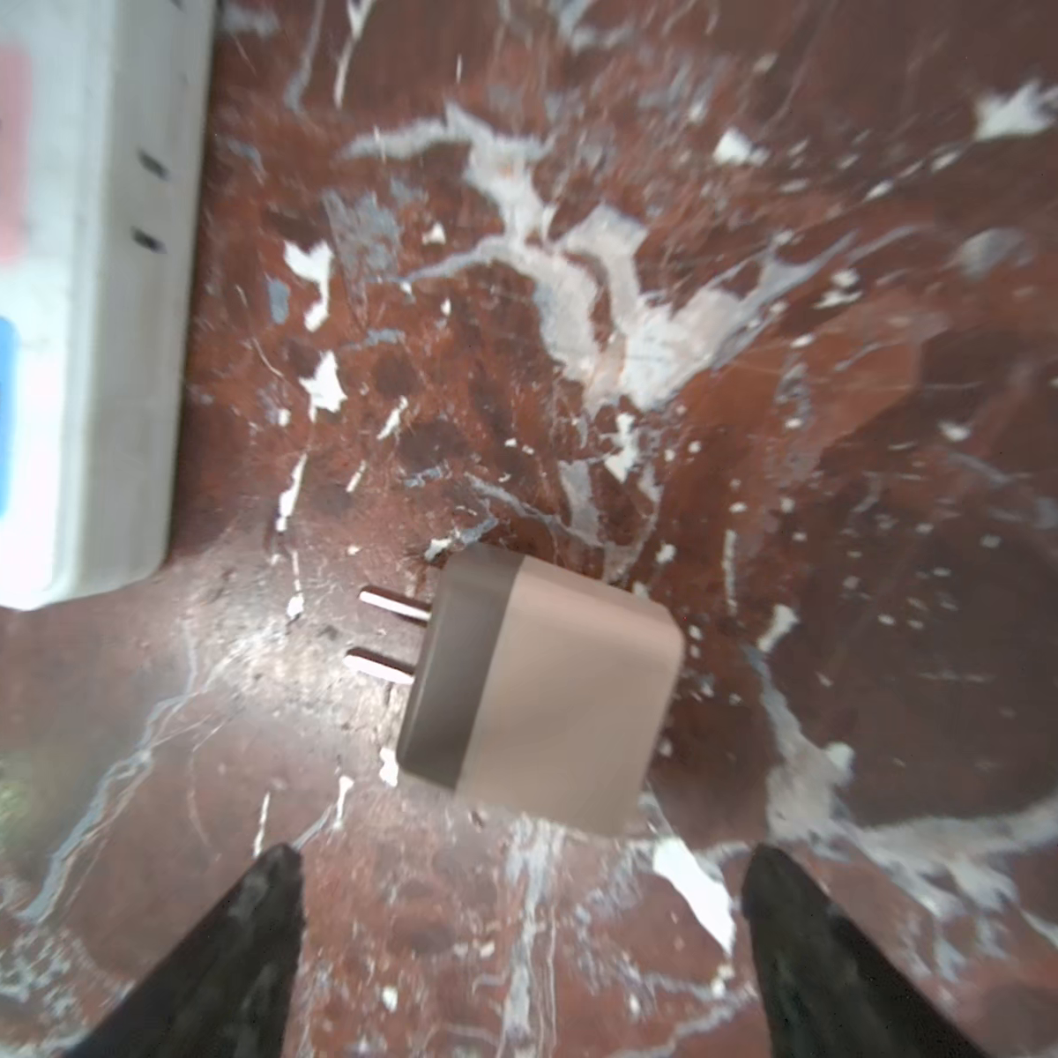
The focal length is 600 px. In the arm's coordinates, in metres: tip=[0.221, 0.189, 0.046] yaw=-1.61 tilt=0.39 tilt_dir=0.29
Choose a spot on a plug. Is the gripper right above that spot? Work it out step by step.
Plug: at (535, 697)
Spot straight below the gripper: (520, 817)
Offset right in the image ≈ 0.003 m
Offset up in the image ≈ 0.021 m
Image right, in the arm's axes = (cos(yaw), sin(yaw)) = (cos(-1.61), sin(-1.61)) = (-0.039, -0.999)
Image up, in the arm's axes = (-sin(yaw), cos(yaw)) = (0.999, -0.039)
Move = offset right · image right + offset up · image up = 0.003 · (-0.039, -0.999) + 0.021 · (0.999, -0.039) = (0.021, -0.004) m
Target = tip + move = (0.221, 0.189) + (0.021, -0.004) = (0.242, 0.185) m
Distance to move = √(0.021² + (-0.004)²) = 0.021 m
Lined up (within 0.02 m)? 0.021 ≥ 0.02, so no
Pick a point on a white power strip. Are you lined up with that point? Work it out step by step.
White power strip: at (122, 302)
Spot straight below the gripper: (520, 817)
Offset right in the image ≈ -0.077 m
Offset up in the image ≈ 0.089 m
Image right, in the arm's axes = (cos(yaw), sin(yaw)) = (cos(-1.61), sin(-1.61)) = (-0.039, -0.999)
Image up, in the arm's axes = (-sin(yaw), cos(yaw)) = (0.999, -0.039)
Move = offset right · image right + offset up · image up = -0.077 · (-0.039, -0.999) + 0.089 · (0.999, -0.039) = (0.092, 0.073) m
Target = tip + move = (0.221, 0.189) + (0.092, 0.073) = (0.313, 0.262) m
Distance to move = √(0.092² + 0.073²) = 0.117 m
Lined up (within 0.02 m)? 0.117 ≥ 0.02, so no
